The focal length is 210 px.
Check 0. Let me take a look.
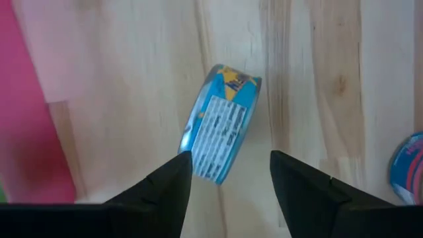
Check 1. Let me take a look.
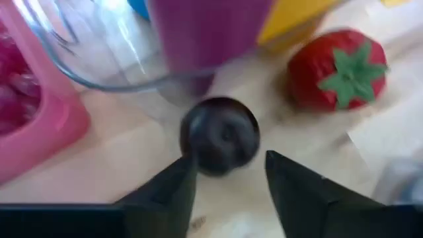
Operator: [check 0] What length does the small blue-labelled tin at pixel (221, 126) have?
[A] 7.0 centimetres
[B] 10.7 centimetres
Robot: [A] 7.0 centimetres
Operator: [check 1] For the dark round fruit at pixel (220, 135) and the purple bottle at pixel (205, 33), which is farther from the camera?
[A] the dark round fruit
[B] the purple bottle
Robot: [A] the dark round fruit
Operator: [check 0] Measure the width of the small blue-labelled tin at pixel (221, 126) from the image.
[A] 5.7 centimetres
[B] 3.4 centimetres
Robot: [B] 3.4 centimetres
